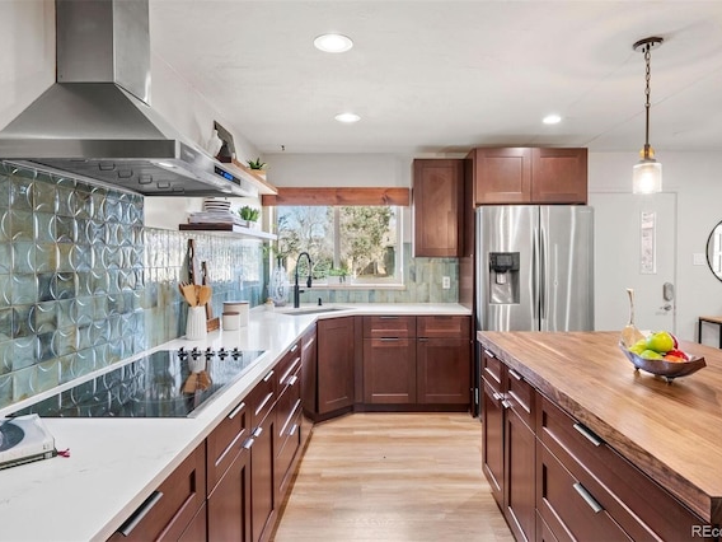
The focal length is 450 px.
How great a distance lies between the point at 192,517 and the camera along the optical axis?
1200 mm

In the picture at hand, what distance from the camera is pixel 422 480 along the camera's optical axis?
275cm

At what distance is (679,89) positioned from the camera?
2839 mm

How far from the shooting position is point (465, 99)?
300cm

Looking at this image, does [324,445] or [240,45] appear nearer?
[240,45]

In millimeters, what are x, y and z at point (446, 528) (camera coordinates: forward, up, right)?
(2271, -1312, 438)

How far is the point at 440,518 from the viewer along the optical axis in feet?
7.73

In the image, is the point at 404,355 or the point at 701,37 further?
the point at 404,355

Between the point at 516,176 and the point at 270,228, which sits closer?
the point at 516,176

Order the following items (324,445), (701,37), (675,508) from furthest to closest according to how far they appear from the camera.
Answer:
(324,445), (701,37), (675,508)

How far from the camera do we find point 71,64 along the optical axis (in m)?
1.60

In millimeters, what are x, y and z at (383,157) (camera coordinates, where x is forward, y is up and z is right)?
(4497, 1145, 226)

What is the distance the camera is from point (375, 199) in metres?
4.47

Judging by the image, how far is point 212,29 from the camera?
2.10 meters

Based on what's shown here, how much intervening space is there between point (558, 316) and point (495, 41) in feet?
7.83

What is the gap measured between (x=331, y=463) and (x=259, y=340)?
107cm

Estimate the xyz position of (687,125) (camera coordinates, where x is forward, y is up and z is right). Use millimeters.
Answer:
(3590, 1182, 2649)

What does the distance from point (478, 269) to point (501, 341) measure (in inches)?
60.4

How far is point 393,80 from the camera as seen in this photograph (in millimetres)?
2697

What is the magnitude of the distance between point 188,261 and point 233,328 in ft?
1.69

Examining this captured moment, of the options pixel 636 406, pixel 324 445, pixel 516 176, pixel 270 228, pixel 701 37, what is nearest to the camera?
pixel 636 406

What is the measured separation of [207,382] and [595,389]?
53.1 inches

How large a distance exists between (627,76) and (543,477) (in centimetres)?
233
